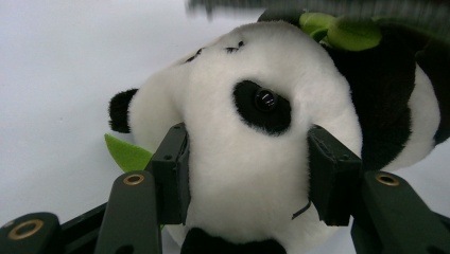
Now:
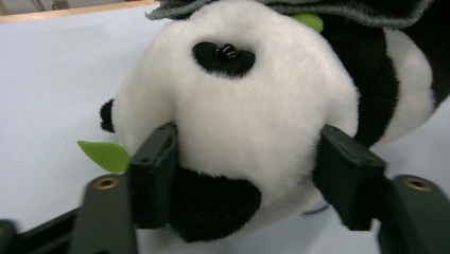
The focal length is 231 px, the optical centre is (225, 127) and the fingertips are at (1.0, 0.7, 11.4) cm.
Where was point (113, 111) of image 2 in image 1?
[130, 111]
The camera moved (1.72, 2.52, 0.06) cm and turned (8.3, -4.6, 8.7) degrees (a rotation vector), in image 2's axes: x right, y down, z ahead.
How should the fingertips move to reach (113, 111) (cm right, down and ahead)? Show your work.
Same point in image 1: (130, 111)
Lens distortion: small
Corrected for the turn = (130, 111) rotated by (-8.3, 4.6, -8.7) degrees = (152, 157)
Disparity in y = 157 - 111 = 46 px
Pixels from centre = 157 - 127 = 30 px
Depth = (focal length · move down - pixels from centre · move ahead) / disparity = (231 · 2.52 - 30 · 0.06) / 46 = (582.12 - 1.8) / 46 = 580.32 / 46 = 12.6 cm
Right of the camera = (x - centre x) · depth / focal length = (113 - 225) · 12.6 / 231 = -6.1 cm
Down from the camera = (y - centre y) · depth / focal length = (111 - 127) · 12.6 / 231 = -0.9 cm
Offset = (right, down, depth) - fingertips = (-6.1, -0.9, 12.6) - (1.0, 0.7, 11.4) = (-7.1, -1.6, 1.2) cm
Between the fingers? no
